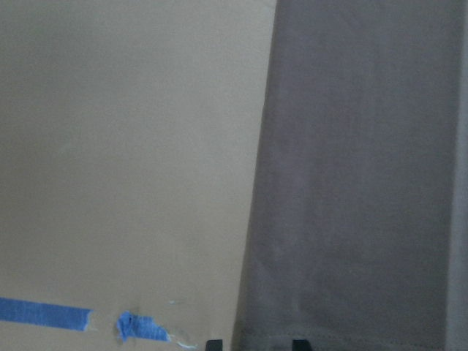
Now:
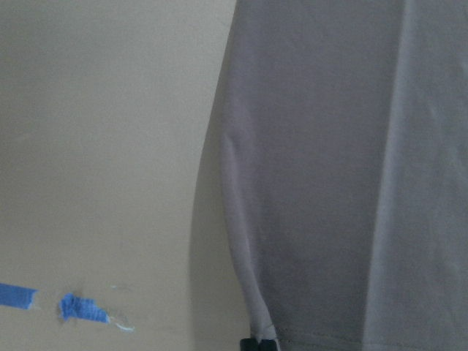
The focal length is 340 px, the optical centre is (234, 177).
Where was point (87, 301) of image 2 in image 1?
[145, 319]
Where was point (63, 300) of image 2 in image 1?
[121, 320]
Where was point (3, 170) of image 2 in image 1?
[46, 183]
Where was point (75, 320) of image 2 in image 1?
[134, 340]
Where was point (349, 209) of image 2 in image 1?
[421, 202]
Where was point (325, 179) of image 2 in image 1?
[392, 170]
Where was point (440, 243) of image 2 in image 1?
out of view
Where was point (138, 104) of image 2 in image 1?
[183, 103]
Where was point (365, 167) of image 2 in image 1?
[437, 153]
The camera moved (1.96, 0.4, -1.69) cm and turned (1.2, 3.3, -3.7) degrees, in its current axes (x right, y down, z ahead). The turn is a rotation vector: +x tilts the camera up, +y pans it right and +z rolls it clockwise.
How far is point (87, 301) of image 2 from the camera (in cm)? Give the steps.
Match in image 1: (145, 319)
Lens distortion: small
Without the rotation = (145, 319) rotated by (-1.2, -3.3, 3.7) degrees = (113, 323)
Disparity in x = 113 - 87 = 26 px
Pixels from centre = 113 - 234 = -121 px
Depth = (focal length * move right - pixels from centre * move ahead) / disparity = (340 * 1.96 - (-121) * (-1.69)) / 26 = (666.4 - 204.49) / 26 = 461.91 / 26 = 17.8 cm
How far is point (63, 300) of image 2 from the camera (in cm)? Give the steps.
Match in image 1: (121, 320)
Lens distortion: small
Without the rotation = (121, 320) rotated by (-1.2, -3.3, 3.7) degrees = (88, 323)
Disparity in x = 88 - 63 = 25 px
Pixels from centre = 88 - 234 = -146 px
Depth = (focal length * move right - pixels from centre * move ahead) / disparity = (340 * 1.96 - (-146) * (-1.69)) / 25 = (666.4 - 246.74) / 25 = 419.66 / 25 = 16.8 cm
